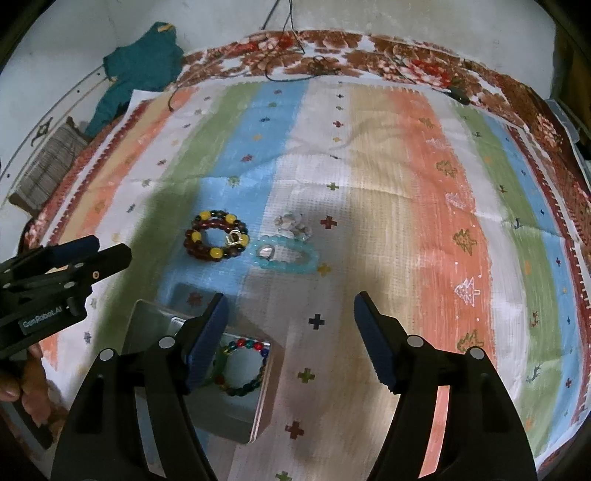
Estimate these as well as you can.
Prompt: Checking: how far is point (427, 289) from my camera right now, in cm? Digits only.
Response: 22.4

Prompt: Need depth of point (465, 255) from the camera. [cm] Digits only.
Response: 23.5

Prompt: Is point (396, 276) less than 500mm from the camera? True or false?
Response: true

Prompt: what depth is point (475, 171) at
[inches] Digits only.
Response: 11.9

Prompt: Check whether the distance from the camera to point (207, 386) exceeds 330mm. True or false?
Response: false

